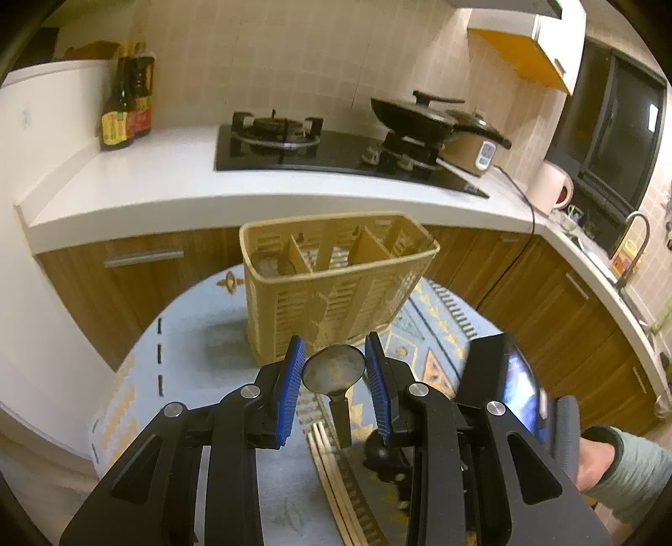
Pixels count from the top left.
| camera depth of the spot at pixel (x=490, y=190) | 31 inches. |
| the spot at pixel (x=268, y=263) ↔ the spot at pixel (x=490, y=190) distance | 35 inches. |
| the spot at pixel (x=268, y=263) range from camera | 10 inches. |
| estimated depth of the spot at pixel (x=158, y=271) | 13 inches. |
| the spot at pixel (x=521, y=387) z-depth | 4 inches. |
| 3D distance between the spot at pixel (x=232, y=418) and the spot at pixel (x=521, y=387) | 6 inches. |
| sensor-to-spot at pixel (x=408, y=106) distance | 22 inches. |
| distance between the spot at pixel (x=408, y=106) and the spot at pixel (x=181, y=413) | 30 inches. |
